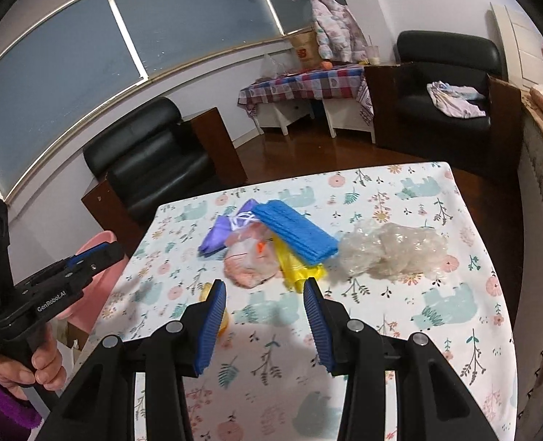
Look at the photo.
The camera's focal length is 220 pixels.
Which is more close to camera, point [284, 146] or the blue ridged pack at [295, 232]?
The blue ridged pack at [295, 232] is nearer the lens.

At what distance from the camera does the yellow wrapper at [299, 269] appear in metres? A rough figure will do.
Roughly 0.2 m.

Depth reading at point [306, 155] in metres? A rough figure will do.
The camera is 1.5 m from point [306, 155].

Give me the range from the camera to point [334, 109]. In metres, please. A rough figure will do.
Maybe 1.4 m.

